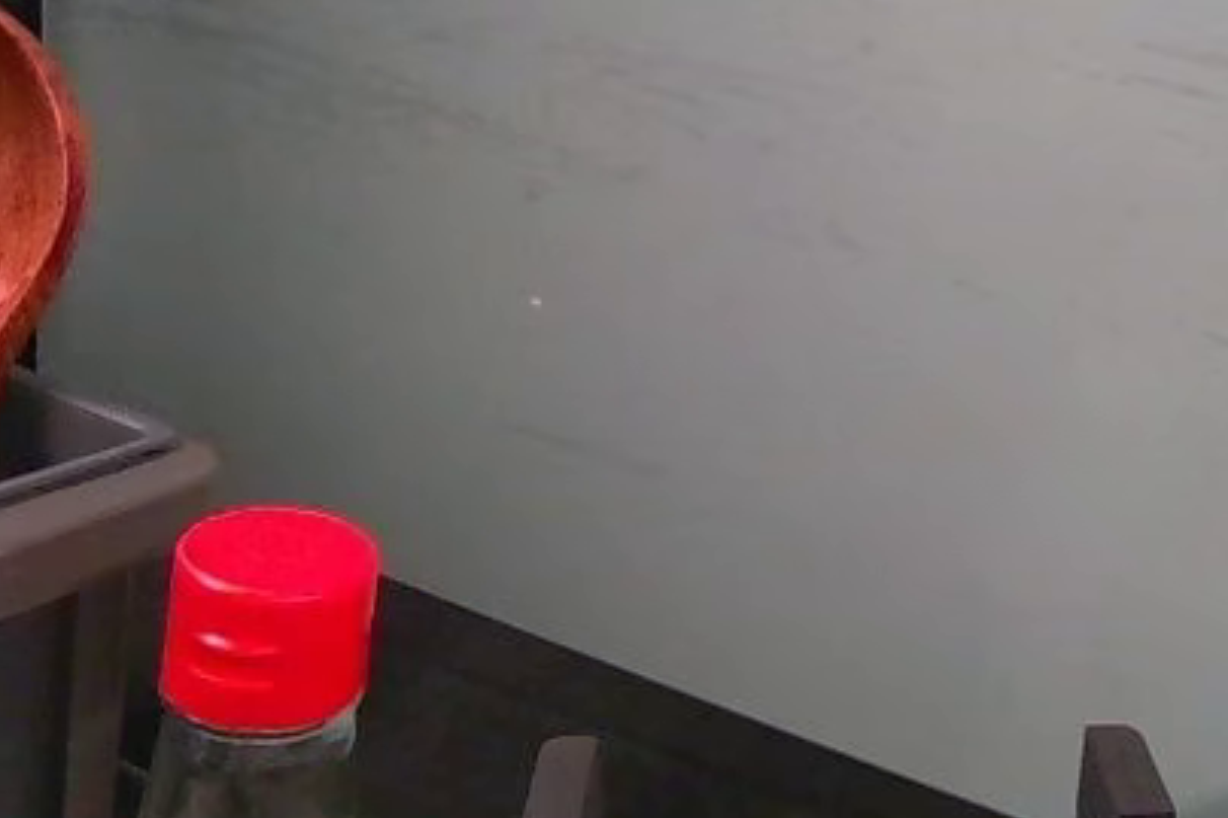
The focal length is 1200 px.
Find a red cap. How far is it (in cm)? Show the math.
Pixel: (269, 615)
Opposite edges: (256, 731), (283, 508)
Span in pixels = √((283 − 256)² + (731 − 508)²) = 225 px
True span ≈ 3.6 cm
Distance = focal length × true span ÷ span in pixels = 1200 × 3.6 ÷ 225 = 19.2 cm
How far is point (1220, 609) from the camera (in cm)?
70.7
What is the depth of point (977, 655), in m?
0.75
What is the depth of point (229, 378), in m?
0.88
